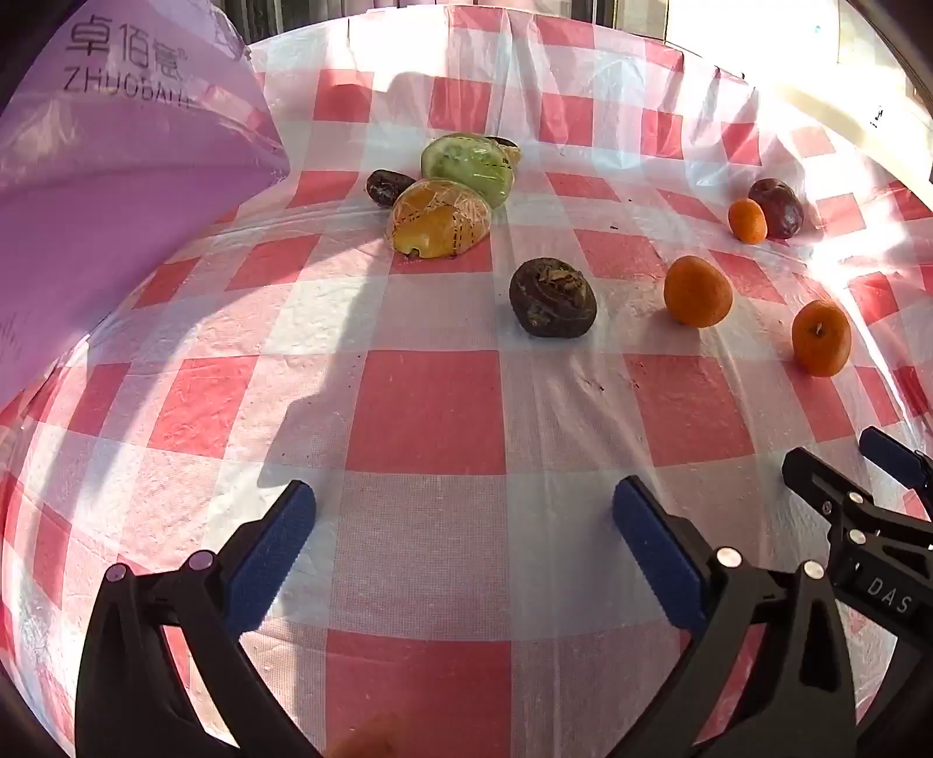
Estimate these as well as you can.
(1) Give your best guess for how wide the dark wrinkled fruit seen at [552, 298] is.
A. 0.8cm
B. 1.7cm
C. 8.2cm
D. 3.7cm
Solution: D
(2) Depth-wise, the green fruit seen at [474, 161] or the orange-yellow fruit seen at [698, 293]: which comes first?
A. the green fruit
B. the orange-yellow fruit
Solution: B
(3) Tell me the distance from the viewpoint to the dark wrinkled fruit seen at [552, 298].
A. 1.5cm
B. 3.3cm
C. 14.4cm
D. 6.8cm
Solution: C
